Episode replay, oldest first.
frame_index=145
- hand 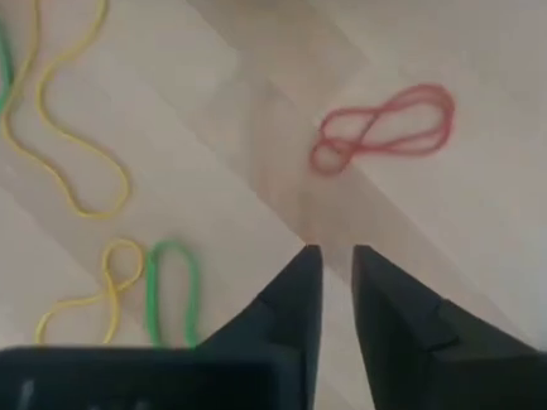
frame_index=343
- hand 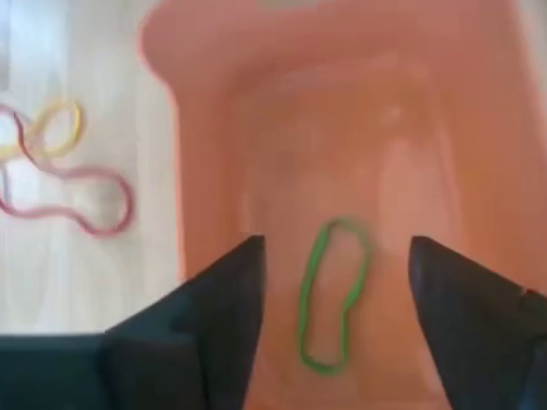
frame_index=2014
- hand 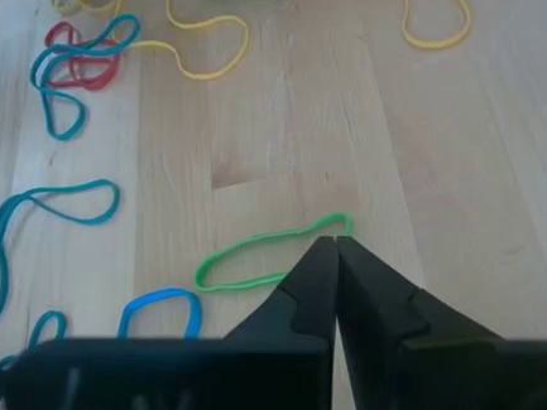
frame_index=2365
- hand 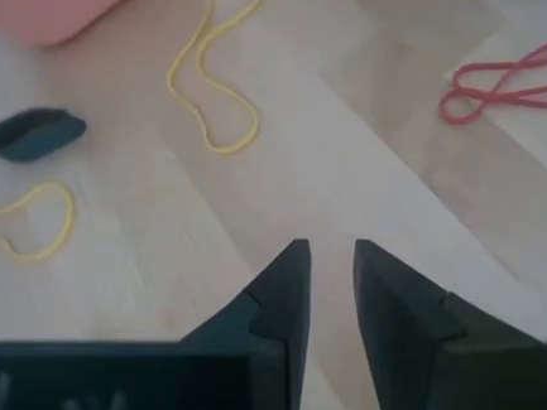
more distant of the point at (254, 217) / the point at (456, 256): the point at (254, 217)
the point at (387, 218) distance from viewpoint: 7.7 inches
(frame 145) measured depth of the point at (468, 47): 8.4 inches
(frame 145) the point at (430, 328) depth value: 2.5 inches
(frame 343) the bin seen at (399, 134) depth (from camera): 8.3 inches
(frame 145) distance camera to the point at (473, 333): 2.4 inches
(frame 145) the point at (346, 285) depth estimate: 8.6 inches
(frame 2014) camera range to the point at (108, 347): 1.4 inches
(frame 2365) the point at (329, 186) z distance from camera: 8.3 inches
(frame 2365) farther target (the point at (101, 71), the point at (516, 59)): the point at (101, 71)
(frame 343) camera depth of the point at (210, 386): 2.7 inches
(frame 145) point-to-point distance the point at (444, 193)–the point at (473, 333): 6.6 inches
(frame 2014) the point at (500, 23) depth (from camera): 7.6 inches
